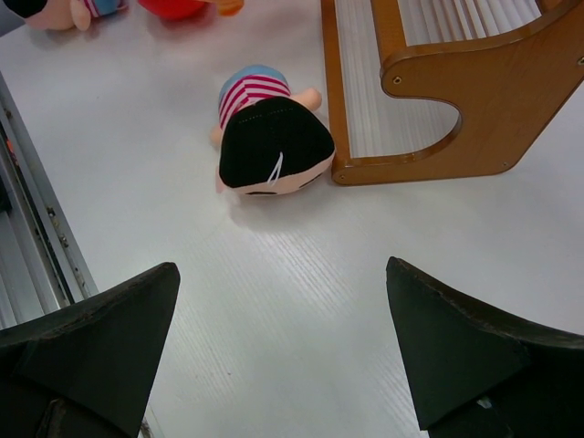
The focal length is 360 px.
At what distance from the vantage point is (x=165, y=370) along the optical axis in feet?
1.144

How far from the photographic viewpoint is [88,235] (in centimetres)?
42.2

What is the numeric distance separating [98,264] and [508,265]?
0.434 meters

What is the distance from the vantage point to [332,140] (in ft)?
1.205

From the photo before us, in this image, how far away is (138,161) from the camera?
458 millimetres

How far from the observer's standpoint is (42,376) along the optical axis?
6.9cm

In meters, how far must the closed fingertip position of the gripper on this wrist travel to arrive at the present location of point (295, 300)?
0.219

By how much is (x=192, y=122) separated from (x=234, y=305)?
0.819 ft

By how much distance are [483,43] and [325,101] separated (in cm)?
23.9

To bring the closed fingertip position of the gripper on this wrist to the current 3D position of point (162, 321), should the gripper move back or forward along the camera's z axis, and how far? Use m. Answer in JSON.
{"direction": "back", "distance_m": 0.019}

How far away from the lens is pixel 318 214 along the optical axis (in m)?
0.395

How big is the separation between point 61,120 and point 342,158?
0.408m

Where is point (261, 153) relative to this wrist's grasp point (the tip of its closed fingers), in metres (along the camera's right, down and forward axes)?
(-0.025, -0.081, 0.182)

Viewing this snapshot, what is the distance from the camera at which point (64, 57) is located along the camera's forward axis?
563 millimetres

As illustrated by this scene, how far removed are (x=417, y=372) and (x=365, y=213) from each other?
28.5 cm

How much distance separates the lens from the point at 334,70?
0.446 metres

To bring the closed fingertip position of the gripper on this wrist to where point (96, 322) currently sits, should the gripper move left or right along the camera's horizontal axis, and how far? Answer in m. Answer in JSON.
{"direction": "left", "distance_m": 0.043}

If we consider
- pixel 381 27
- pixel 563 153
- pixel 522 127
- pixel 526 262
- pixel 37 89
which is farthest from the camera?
pixel 37 89

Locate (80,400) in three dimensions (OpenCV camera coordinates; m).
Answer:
(-0.048, 0.041, 0.081)

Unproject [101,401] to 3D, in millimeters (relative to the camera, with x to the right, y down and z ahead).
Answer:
(-48, 45, 89)

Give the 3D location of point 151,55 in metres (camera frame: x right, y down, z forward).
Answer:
(-0.215, -0.250, 0.538)

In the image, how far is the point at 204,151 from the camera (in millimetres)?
451

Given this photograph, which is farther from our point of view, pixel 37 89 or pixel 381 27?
pixel 37 89

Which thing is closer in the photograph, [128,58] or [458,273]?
[458,273]

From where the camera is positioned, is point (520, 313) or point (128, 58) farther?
point (128, 58)

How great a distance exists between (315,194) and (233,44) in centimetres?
28.1

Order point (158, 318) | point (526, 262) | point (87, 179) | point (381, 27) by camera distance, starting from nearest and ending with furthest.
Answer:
1. point (158, 318)
2. point (381, 27)
3. point (526, 262)
4. point (87, 179)
